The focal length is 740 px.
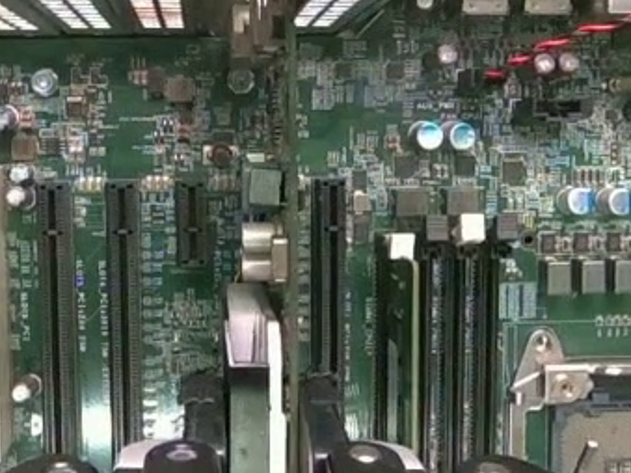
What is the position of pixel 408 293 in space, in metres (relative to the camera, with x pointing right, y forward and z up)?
(0.025, 0.207, -0.015)

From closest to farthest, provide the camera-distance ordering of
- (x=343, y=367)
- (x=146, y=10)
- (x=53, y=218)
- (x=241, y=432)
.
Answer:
(x=241, y=432) < (x=146, y=10) < (x=53, y=218) < (x=343, y=367)

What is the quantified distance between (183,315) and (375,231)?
2.50 inches

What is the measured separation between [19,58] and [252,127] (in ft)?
0.237

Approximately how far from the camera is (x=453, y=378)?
9.25 inches

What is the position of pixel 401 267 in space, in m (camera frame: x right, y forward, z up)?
(0.023, 0.207, -0.008)

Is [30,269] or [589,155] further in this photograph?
[589,155]

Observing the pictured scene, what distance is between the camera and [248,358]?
14.0 cm

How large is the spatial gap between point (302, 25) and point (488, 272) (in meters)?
0.093

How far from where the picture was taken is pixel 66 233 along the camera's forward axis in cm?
21.0

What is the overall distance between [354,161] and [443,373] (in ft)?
0.231

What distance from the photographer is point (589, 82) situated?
232 mm

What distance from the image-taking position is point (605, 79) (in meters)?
0.233

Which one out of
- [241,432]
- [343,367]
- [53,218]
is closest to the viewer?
[241,432]

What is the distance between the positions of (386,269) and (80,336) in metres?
0.093

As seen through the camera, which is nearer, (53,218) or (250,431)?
(250,431)

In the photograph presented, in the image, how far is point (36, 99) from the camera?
207 mm

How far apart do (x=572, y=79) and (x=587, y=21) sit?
0.020 meters

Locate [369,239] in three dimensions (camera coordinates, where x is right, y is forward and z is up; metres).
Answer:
(0.016, 0.228, -0.001)

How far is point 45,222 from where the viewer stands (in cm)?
20.5

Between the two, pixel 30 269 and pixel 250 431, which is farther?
pixel 30 269

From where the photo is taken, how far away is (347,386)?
9.15 inches

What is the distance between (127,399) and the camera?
22.2 centimetres
